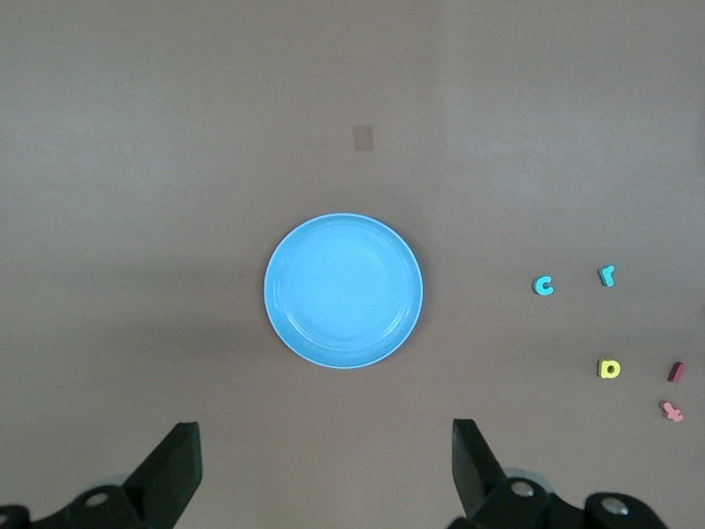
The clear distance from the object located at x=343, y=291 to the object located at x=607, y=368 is 0.254 metres.
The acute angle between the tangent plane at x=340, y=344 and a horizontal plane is 22 degrees.
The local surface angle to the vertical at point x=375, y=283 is 88 degrees.
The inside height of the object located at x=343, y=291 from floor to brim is 0.019 metres.
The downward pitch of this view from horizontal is 82 degrees.
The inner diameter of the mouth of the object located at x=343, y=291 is 0.177 metres.
